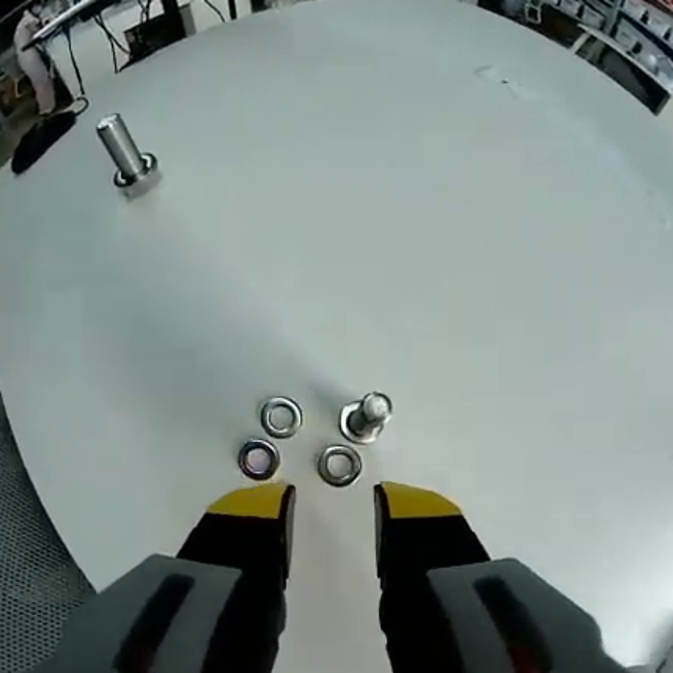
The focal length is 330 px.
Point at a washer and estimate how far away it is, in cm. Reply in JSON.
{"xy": [345, 452], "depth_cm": 14.4}
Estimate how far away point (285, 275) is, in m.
0.175
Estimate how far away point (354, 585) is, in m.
0.122
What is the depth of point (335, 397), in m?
0.153
